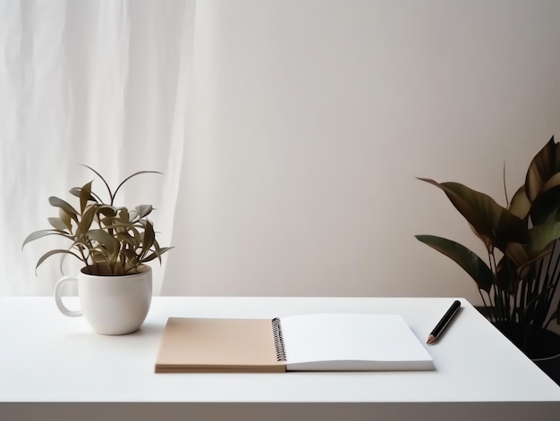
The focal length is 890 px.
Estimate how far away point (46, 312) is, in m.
1.140
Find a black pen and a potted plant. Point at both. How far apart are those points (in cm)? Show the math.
Black pen: pixel (444, 322), depth ≈ 110.3 cm
Potted plant: pixel (106, 256), depth ≈ 107.1 cm
Gap across the image ≈ 42.1 cm
Depth gap = 110.3 - 107.1 = 3.2 cm
Straight-line distance = √(gap across the image² + depth gap²) = √(42.1² + 3.2²) = 42.2 cm
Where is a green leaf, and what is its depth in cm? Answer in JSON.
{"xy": [485, 215], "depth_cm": 135.4}
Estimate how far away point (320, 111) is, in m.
1.648
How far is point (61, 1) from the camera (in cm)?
146.7
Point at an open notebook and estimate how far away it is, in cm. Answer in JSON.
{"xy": [292, 343], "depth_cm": 102.9}
